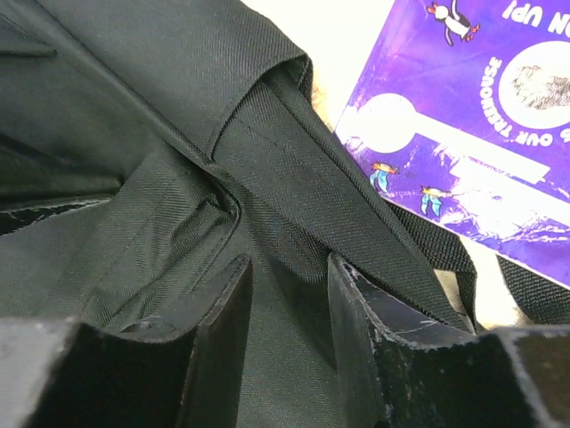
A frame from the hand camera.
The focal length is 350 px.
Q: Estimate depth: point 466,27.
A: 133mm
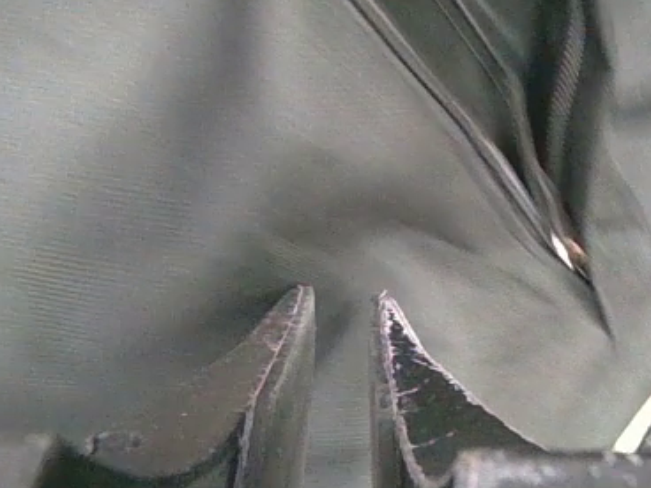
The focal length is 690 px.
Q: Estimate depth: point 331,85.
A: 188mm
